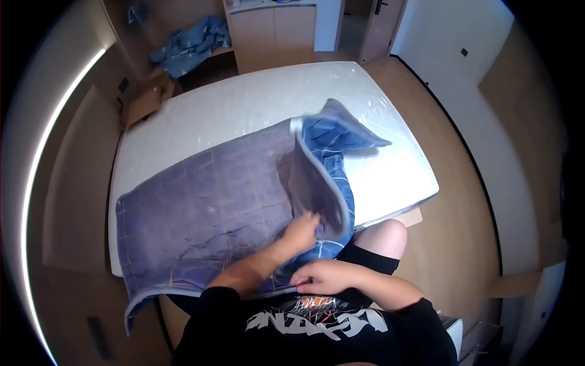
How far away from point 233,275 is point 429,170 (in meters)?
1.041

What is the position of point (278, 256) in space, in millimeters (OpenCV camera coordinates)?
(-21, 144, 422)

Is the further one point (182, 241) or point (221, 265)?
point (182, 241)

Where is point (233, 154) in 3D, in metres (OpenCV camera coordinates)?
(-0.244, -0.182, 0.814)

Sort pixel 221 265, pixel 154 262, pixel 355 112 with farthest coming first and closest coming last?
1. pixel 355 112
2. pixel 154 262
3. pixel 221 265

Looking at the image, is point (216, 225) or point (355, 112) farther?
point (355, 112)

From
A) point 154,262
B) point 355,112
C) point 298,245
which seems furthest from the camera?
point 355,112

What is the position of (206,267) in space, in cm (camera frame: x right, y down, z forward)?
(-24.3, 21.9, 49.7)

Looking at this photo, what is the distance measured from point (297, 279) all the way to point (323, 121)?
468mm

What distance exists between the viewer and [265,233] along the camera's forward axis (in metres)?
0.725

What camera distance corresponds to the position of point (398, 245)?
45.8 cm

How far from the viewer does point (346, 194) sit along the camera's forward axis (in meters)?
0.713

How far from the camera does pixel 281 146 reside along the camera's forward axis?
837 mm

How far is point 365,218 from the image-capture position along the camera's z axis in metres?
0.898

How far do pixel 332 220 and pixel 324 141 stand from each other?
0.375 meters

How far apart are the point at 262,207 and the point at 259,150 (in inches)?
10.27

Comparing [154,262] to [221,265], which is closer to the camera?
[221,265]

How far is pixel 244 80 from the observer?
1005mm

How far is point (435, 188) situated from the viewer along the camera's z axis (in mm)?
789

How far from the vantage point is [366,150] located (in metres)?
0.845

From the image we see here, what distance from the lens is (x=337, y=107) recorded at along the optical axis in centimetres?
77.0

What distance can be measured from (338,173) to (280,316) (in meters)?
0.593

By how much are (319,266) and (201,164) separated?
0.716 m
